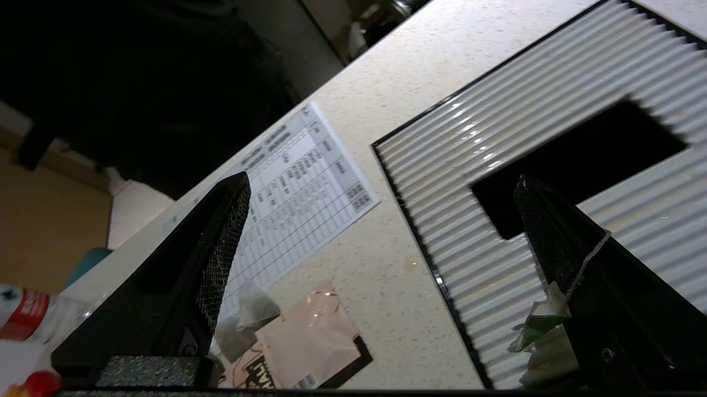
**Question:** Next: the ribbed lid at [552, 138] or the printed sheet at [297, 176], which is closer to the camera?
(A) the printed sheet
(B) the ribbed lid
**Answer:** B

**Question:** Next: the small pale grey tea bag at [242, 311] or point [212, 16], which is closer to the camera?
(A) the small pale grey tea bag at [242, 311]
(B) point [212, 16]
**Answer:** A

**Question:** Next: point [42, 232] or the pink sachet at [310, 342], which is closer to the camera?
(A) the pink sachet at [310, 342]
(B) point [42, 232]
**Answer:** A

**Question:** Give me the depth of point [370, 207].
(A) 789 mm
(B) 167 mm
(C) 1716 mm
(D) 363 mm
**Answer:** D

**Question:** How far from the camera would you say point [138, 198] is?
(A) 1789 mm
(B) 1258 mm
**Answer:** A

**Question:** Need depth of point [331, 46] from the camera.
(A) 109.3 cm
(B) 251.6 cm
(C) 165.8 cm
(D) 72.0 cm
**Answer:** C

